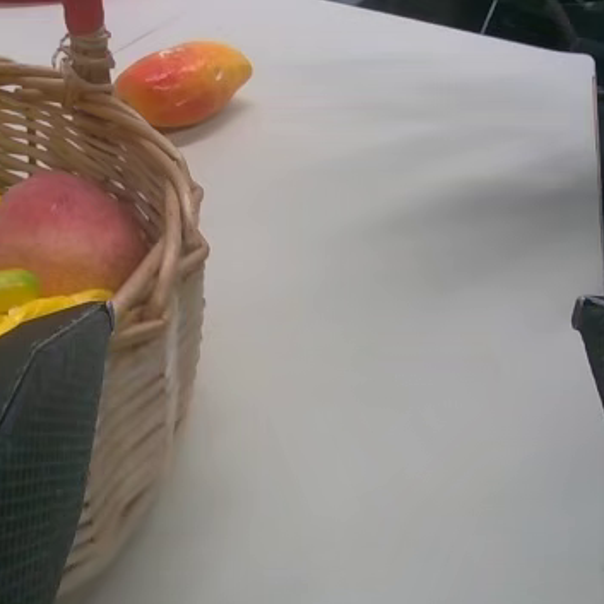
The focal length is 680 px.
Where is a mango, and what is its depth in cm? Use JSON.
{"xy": [178, 86], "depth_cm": 44.2}
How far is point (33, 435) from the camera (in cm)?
7.0
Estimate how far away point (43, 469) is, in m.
0.073
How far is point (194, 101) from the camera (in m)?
0.447
